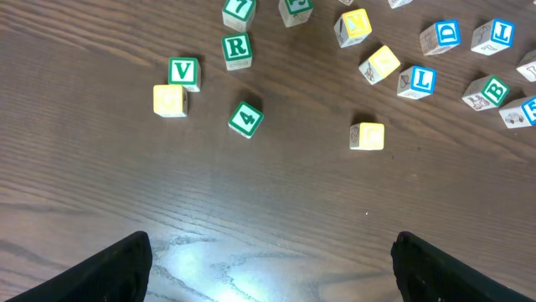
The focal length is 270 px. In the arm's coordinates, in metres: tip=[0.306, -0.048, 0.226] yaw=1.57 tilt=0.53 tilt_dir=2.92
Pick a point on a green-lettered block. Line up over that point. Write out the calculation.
Green-lettered block: at (246, 118)
Going straight down, the gripper lands at: (243, 190)
Gap right in the image ≈ 0.001 m
Gap up in the image ≈ 0.081 m
Image right, in the arm's axes = (cos(yaw), sin(yaw)) = (cos(1.57), sin(1.57)) = (0.001, 1.000)
Image up, in the arm's axes = (-sin(yaw), cos(yaw)) = (-1.000, 0.001)
Move = gap right * image right + gap up * image up = 0.001 * (0.001, 1.000) + 0.081 * (-1.000, 0.001) = (-0.081, 0.001) m
Goal = tip + move = (0.306, -0.048) + (-0.081, 0.001) = (0.225, -0.047) m
Length of the move = sqrt((-0.081)^2 + 0.001^2) = 0.081 m
Lined up before the move (within 0.02 m)? 0.081 >= 0.02, so no
